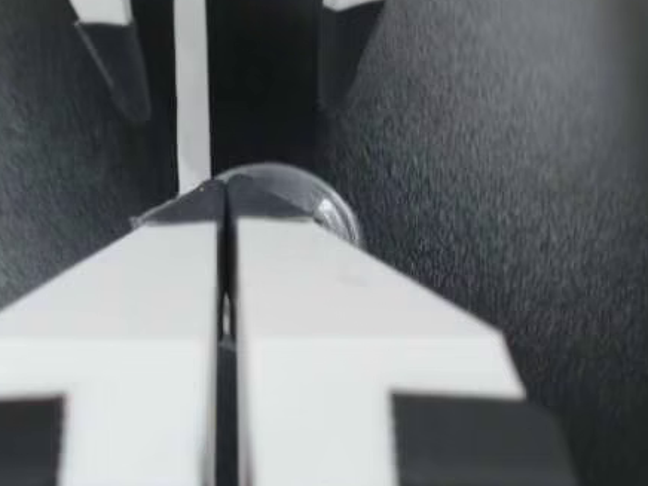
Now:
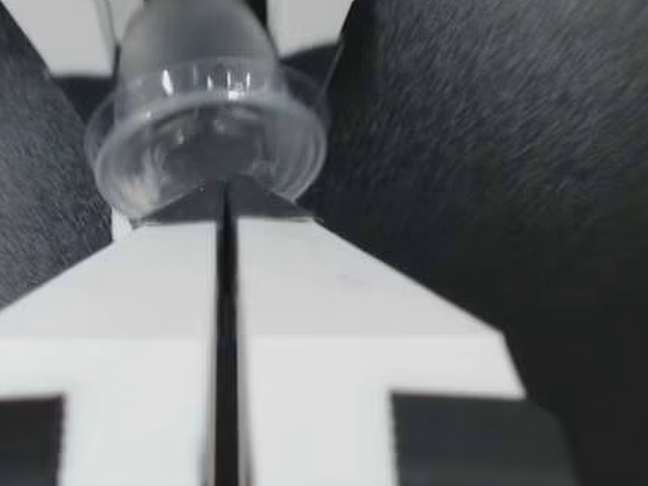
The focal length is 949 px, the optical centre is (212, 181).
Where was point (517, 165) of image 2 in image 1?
[514, 278]
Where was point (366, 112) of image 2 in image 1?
[391, 231]
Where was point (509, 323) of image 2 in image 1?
hidden
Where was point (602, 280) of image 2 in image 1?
[586, 373]
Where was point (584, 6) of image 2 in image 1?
[566, 153]
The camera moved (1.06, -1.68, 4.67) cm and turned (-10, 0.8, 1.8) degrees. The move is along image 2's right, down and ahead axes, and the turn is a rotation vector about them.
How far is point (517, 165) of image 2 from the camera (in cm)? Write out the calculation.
Match in image 1: (514, 278)
Lens distortion: small
With the camera's turn undone = (514, 278) rotated by (10, -0.8, -1.8) degrees = (499, 103)
Disparity in y = 103 − 165 = -62 px
Pixels from centre = 103 − 181 = -78 px
Depth = (focal length × move down − pixels from centre × move ahead) ÷ disparity = (949 × (-1.68) − (-78) × 4.67) ÷ (-62) = (-1594.32 − (-364.26)) ÷ (-62) = -1230.06 ÷ (-62) = 19.8 cm
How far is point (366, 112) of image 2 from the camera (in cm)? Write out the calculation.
Match in image 1: (391, 231)
Lens distortion: small
With the camera's turn undone = (391, 231) rotated by (10, -0.8, -1.8) degrees = (377, 59)
Disparity in y = 59 − 112 = -53 px
Pixels from centre = 59 − 181 = -122 px
Depth = (focal length × move down − pixels from centre × move ahead) ÷ disparity = (949 × (-1.68) − (-122) × 4.67) ÷ (-53) = (-1594.32 − (-569.74)) ÷ (-53) = -1024.58 ÷ (-53) = 19.3 cm
